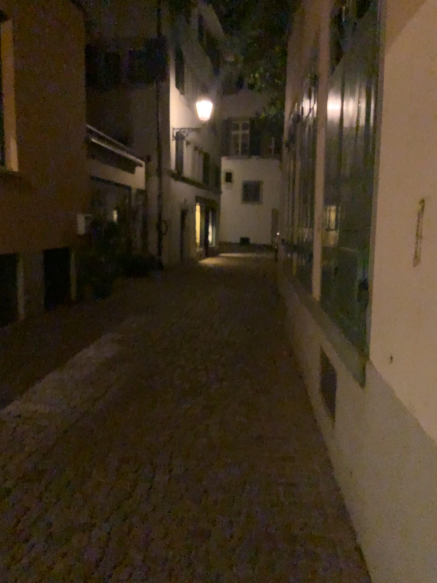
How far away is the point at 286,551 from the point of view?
7.39 feet

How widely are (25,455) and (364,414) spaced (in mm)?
2215

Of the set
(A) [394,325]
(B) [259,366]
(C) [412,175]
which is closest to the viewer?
(C) [412,175]

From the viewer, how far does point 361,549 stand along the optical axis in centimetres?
217

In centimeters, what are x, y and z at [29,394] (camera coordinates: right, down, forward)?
(-161, 93, 422)

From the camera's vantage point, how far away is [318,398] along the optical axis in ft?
11.4

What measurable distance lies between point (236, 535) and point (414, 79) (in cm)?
210

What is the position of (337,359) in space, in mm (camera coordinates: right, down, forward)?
(716, 448, 2953)

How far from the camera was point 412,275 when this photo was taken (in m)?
1.60

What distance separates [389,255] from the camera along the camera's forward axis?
1851mm

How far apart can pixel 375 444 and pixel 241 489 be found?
1031 mm

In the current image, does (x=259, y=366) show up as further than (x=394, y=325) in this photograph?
Yes

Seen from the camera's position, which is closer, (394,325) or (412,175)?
(412,175)

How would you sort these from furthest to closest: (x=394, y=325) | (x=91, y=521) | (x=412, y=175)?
1. (x=91, y=521)
2. (x=394, y=325)
3. (x=412, y=175)

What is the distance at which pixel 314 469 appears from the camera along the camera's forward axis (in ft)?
9.71

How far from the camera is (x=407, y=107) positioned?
1.67 m

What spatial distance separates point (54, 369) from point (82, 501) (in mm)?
2356

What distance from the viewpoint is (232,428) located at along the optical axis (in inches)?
140

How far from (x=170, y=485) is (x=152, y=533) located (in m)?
0.41

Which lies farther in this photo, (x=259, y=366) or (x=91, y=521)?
(x=259, y=366)

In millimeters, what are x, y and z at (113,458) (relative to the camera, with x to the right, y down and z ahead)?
(-667, 1110, 3162)

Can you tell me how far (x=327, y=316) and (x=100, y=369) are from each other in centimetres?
263

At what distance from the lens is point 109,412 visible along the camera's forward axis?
3887 mm
